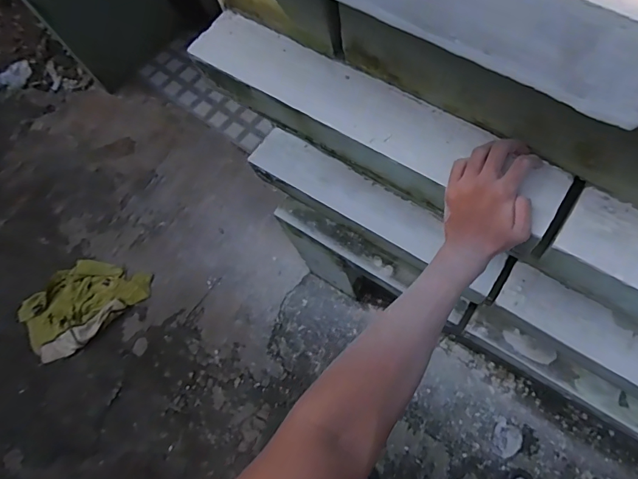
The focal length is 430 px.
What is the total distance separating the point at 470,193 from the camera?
1.469ft

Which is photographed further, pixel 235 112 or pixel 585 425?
pixel 235 112

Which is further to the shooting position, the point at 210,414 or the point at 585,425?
the point at 210,414

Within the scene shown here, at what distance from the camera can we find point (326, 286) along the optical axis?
154.7 centimetres

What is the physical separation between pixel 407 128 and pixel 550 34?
0.914ft

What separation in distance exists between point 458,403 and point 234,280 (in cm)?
90.6

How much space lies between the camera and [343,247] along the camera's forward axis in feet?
3.490

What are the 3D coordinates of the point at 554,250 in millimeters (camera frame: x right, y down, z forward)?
(265, 12, 455)

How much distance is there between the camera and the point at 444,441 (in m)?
1.313

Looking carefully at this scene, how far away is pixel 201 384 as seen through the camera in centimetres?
150.7

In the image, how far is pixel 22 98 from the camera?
2094 millimetres

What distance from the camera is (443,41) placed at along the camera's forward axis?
0.307 m

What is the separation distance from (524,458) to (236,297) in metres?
1.095

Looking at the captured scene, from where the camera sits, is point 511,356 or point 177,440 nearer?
point 511,356

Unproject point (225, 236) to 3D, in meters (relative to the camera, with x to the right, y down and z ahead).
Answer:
(-0.351, -0.011, 1.720)

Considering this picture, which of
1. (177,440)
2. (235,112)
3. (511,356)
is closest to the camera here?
(511,356)

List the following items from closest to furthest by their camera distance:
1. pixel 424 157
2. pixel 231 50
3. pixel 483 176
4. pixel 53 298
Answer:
1. pixel 483 176
2. pixel 424 157
3. pixel 231 50
4. pixel 53 298

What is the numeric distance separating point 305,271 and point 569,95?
137.4 cm

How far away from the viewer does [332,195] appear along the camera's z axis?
836 millimetres

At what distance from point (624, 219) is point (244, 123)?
5.567ft

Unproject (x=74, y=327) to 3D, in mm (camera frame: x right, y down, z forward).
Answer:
(-822, 301, 1580)

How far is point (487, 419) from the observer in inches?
51.33

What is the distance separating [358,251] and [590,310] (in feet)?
1.747
